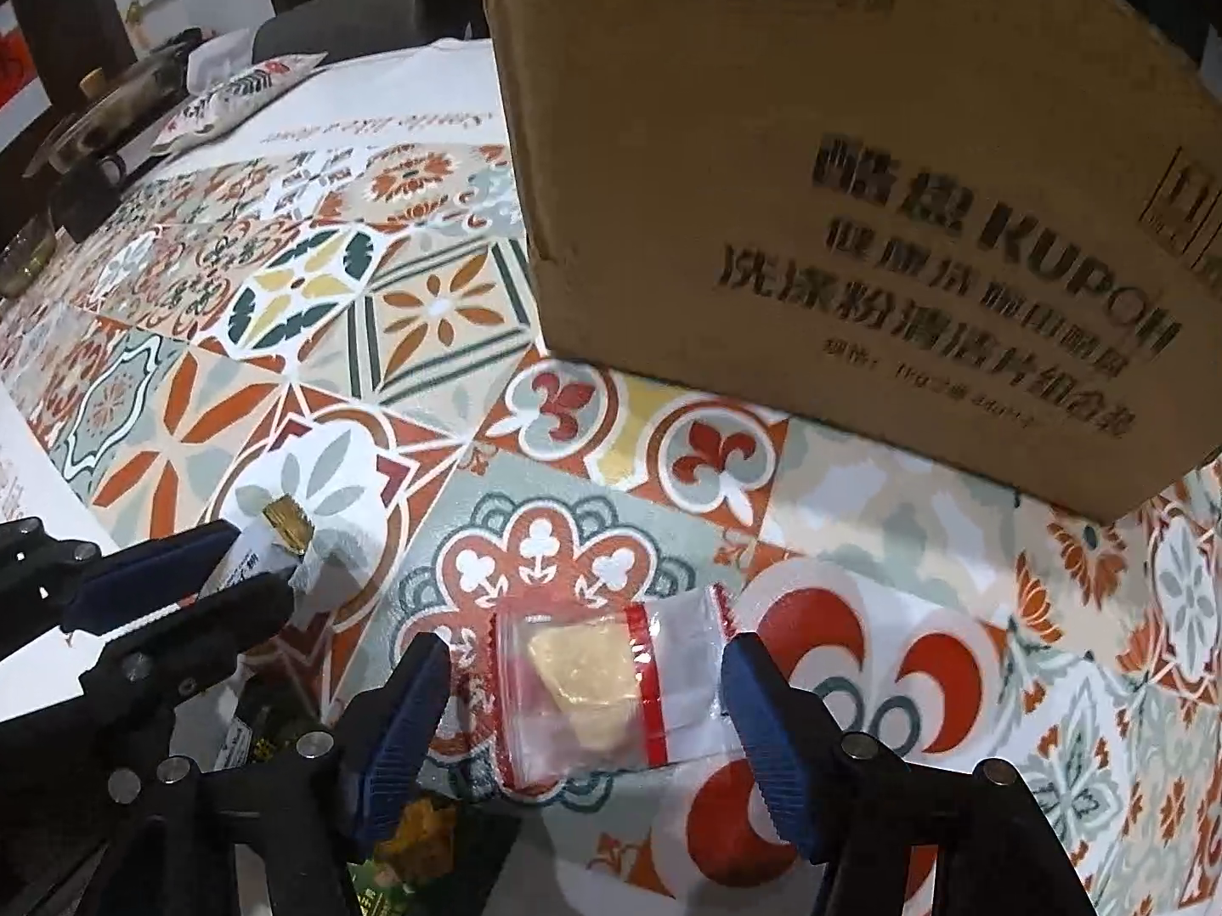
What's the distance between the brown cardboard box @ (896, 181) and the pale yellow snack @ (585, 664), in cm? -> Around 13.0 cm.
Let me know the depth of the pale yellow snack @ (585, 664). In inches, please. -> I'd say 4.9 in.
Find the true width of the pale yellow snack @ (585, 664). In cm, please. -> roughly 2.1 cm
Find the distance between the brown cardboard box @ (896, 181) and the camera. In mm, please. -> Estimated at 75 mm.
